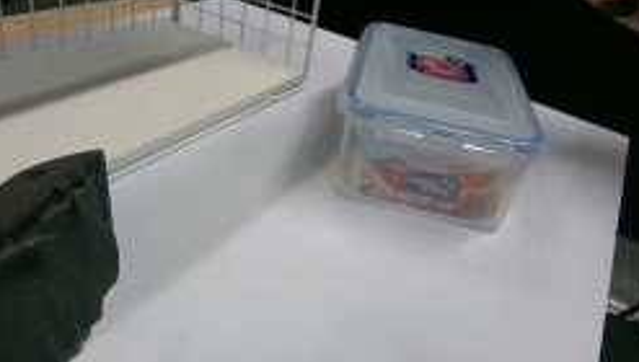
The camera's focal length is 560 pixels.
Find any box. Give the pixel, then the depth in cm.

438,120, 32.3 cm

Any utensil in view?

no

